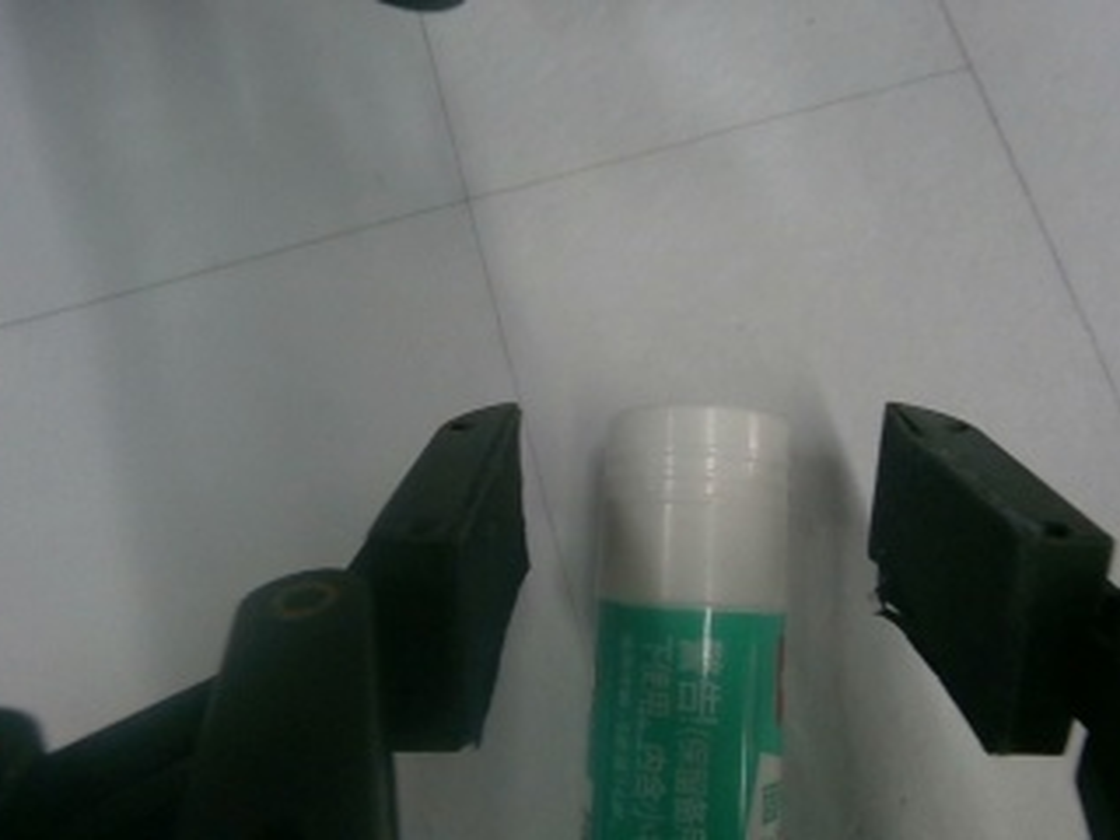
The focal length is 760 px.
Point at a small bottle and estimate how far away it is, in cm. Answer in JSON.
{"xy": [687, 705], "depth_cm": 8.7}
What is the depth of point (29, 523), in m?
0.118
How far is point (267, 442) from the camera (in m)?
0.121
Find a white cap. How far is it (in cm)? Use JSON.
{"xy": [698, 456], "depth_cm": 9.3}
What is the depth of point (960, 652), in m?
0.075
